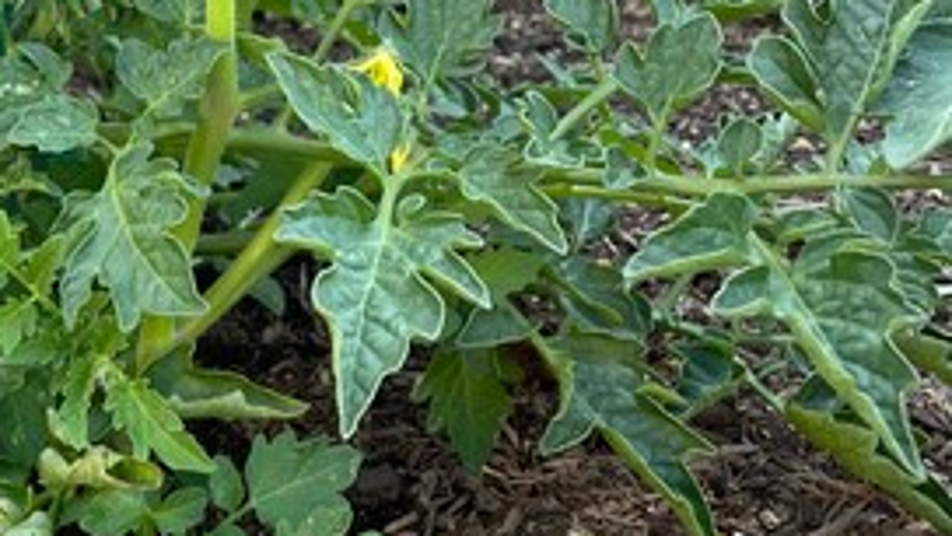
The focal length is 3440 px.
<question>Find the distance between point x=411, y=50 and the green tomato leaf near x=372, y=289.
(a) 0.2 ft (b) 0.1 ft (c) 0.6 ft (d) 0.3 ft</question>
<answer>c</answer>
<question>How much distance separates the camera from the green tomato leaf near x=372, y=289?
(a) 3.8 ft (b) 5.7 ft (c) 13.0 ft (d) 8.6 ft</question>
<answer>a</answer>
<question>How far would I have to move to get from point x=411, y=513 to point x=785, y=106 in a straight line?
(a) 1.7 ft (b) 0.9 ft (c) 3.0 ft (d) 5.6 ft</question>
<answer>b</answer>
